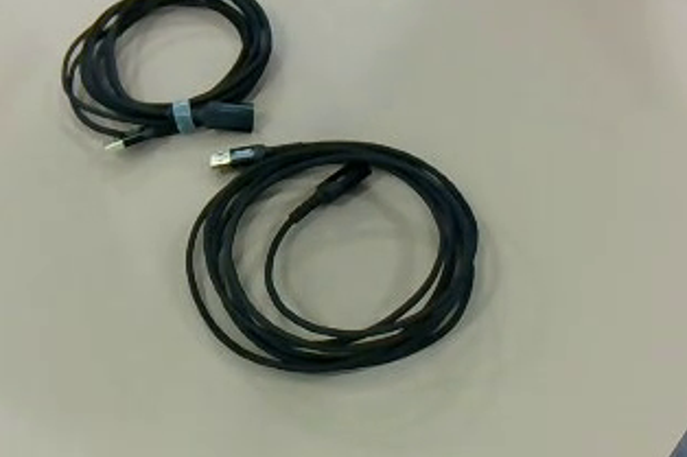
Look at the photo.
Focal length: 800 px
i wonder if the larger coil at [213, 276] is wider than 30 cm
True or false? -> false
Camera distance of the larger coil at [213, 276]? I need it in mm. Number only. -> 449
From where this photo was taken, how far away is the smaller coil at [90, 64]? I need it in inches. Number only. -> 20.1
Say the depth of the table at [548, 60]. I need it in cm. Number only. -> 51.3
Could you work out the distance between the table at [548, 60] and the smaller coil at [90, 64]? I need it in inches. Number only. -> 12.3
